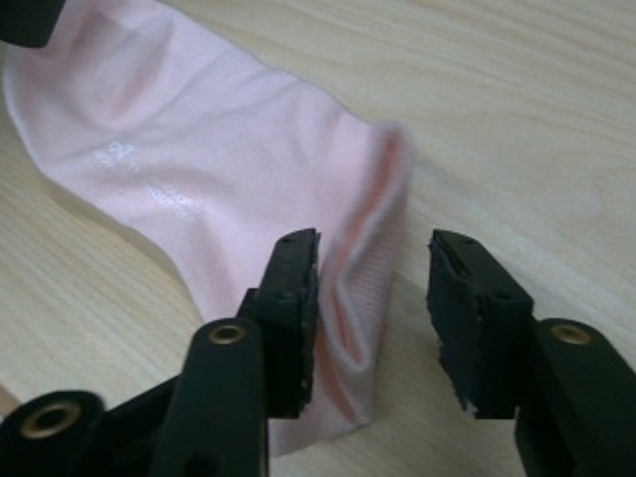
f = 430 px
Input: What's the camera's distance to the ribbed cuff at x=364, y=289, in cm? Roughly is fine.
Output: About 10cm.
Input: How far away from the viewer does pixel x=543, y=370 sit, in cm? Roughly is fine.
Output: Its depth is about 6cm.
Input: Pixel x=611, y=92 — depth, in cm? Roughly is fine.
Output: It's roughly 13cm from the lens.
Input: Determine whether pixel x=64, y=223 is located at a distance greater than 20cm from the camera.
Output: no
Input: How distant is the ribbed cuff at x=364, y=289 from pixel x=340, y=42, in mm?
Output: 102mm
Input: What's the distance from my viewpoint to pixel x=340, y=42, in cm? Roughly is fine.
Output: It's 16cm away.
